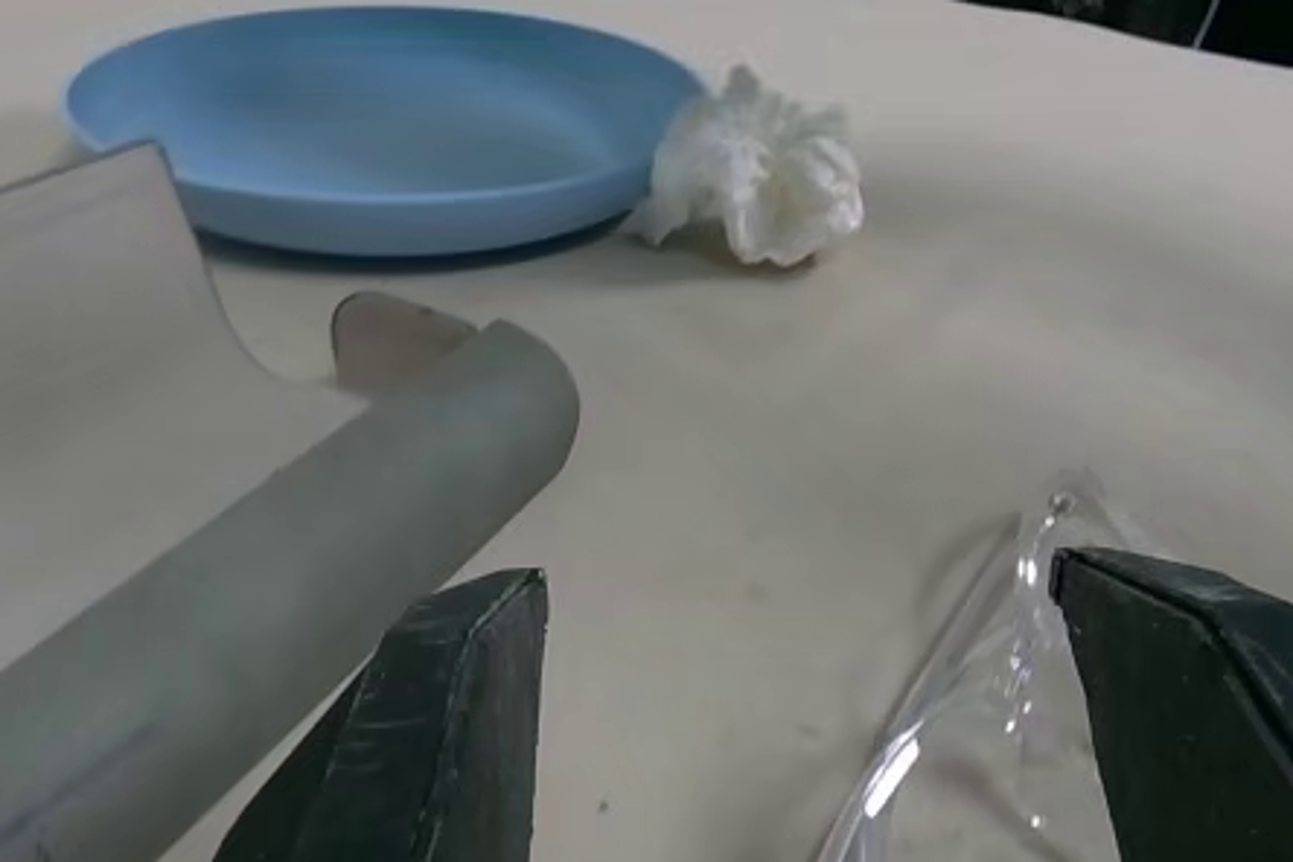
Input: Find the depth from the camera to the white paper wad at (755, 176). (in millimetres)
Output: 299 mm.
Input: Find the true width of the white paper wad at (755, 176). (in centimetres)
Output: 5.8 cm.
